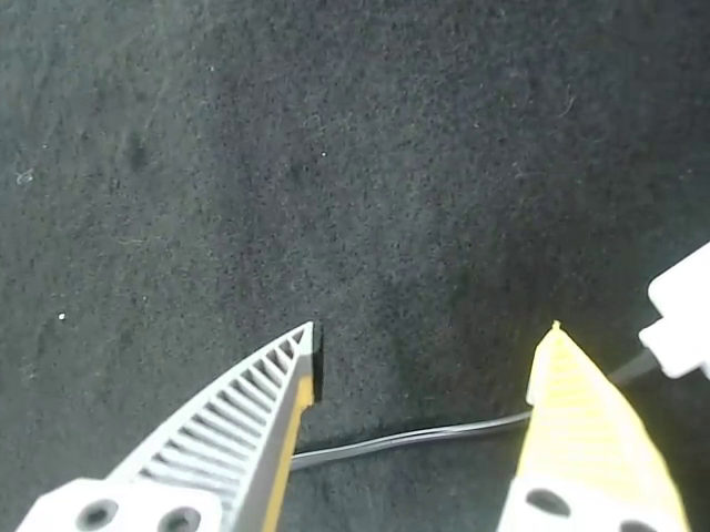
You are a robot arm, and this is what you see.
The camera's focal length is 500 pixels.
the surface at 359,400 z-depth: 147 millimetres
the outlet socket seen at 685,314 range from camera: 113 millimetres
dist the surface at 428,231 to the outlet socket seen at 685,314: 63 millimetres
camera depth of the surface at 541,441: 89 millimetres
